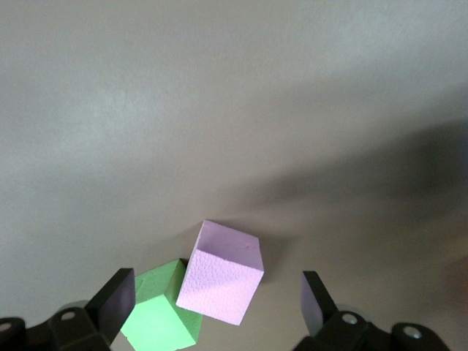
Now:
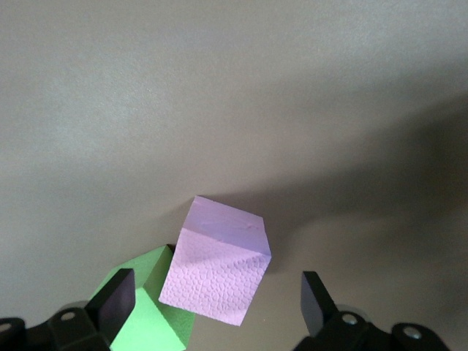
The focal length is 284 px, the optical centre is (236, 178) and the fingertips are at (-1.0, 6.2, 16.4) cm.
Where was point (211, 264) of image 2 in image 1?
[217, 277]
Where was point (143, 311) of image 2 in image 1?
[163, 313]
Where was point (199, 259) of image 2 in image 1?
[208, 273]
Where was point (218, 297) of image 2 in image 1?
[222, 302]
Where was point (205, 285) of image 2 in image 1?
[212, 293]
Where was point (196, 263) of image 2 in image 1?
[206, 276]
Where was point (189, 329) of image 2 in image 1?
[198, 328]
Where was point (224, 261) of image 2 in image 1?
[227, 275]
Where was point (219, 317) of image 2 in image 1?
[222, 318]
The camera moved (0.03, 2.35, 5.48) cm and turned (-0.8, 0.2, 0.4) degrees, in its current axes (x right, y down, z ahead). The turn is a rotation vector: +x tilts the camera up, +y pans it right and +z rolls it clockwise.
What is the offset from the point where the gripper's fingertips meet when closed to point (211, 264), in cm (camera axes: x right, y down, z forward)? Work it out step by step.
Same point in image 1: (217, 277)
Lens distortion: small
Corrected for the turn = (217, 277) rotated by (0.8, -0.2, -0.4) degrees = (217, 273)
Parallax in y = 273 − 264 = 9 px, too small to triangulate
Depth ≈ 18.1 cm
Right of the camera = (x − centre x) × depth ÷ focal length = (211 − 236) × 18.1 ÷ 284 = -1.6 cm
Down from the camera = (y − centre y) × depth ÷ focal length = (264 − 178) × 18.1 ÷ 284 = 5.5 cm
From the fingertips = (right, down, depth) − fingertips = (-1.6, 5.5, 18.1) − (-1.0, 6.2, 16.4) = (-0.6, -0.7, 1.7) cm
Between the fingers? no
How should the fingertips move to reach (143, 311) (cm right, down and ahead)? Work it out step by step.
Same point in image 1: (163, 313)
Lens distortion: small
Corrected for the turn = (163, 313) rotated by (0.8, -0.2, -0.4) degrees = (163, 309)
Parallax in x = 163 − 143 = 20 px
Pixels from centre = 163 − 236 = -73 px
Depth = (focal length × move right − pixels from centre × move ahead) ÷ parallax = (284 × 0.03 − (-73) × 5.48) ÷ 20 = (8.52 − (-400.04)) ÷ 20 = 408.56 ÷ 20 = 20.4 cm
Right of the camera = (x − centre x) × depth ÷ focal length = (143 − 236) × 20.4 ÷ 284 = -6.7 cm
Down from the camera = (y − centre y) × depth ÷ focal length = (311 − 178) × 20.4 ÷ 284 = 9.6 cm
From the fingertips = (right, down, depth) − fingertips = (-6.7, 9.6, 20.4) − (-1.0, 6.2, 16.4) = (-5.7, 3.4, 4.0) cm
Between the fingers? no
